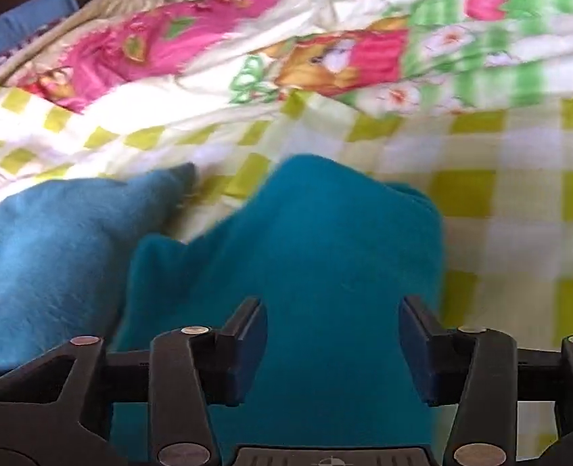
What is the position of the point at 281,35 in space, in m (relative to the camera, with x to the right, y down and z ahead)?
(-0.014, -0.351, 0.857)

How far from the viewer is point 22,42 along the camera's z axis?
97.1 cm

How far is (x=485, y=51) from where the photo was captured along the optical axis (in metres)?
0.52

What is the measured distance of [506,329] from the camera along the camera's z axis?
0.943ft

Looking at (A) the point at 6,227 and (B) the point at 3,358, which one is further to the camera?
(A) the point at 6,227

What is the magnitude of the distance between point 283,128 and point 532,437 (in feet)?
1.28

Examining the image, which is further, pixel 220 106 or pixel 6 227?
pixel 220 106

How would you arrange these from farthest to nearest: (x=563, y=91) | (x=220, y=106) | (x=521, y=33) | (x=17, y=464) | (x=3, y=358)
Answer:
1. (x=220, y=106)
2. (x=521, y=33)
3. (x=563, y=91)
4. (x=3, y=358)
5. (x=17, y=464)

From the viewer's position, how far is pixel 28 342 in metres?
0.34

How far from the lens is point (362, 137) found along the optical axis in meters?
0.51

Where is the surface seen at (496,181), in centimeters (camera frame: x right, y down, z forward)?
(17.0, -4.0, 38.4)

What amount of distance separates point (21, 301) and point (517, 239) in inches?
14.80

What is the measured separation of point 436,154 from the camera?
1.438 ft

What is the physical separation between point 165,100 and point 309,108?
30.0cm

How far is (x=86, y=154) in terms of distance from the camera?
73.9 cm

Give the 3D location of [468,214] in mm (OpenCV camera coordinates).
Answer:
(139, -13, 371)

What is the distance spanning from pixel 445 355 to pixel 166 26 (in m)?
1.12

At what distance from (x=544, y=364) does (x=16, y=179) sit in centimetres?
79.8

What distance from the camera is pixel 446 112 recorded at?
494mm

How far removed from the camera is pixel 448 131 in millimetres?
464

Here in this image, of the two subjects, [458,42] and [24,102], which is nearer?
[458,42]

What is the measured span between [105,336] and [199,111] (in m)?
0.42

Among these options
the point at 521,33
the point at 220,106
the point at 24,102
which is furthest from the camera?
the point at 24,102
